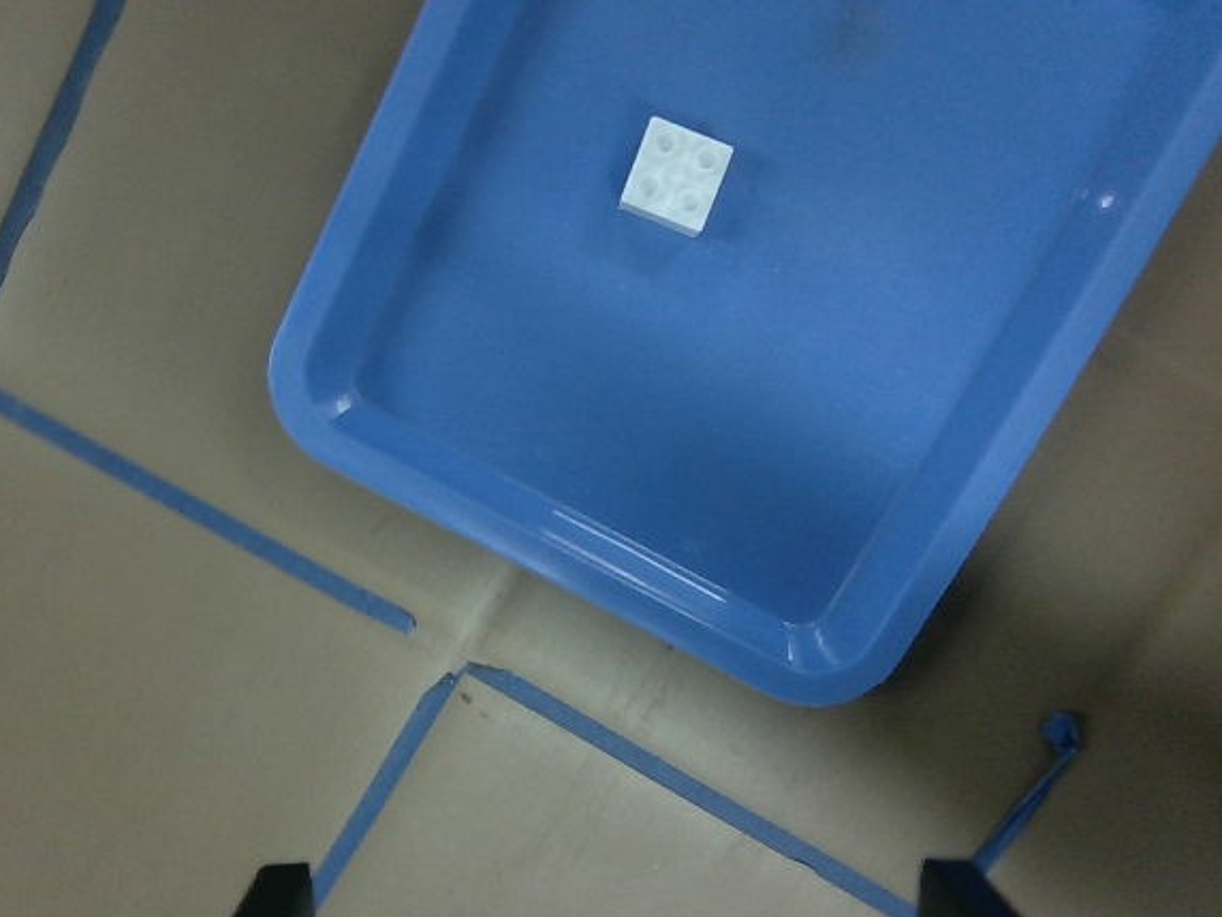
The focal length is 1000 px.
Judging by the image, how wide do you think the white block is? [centimeters]
Answer:
Somewhere near 3.0 cm.
If I'm looking through this camera, how far away is the white block? [centimeters]
Answer:
Approximately 33.8 cm.
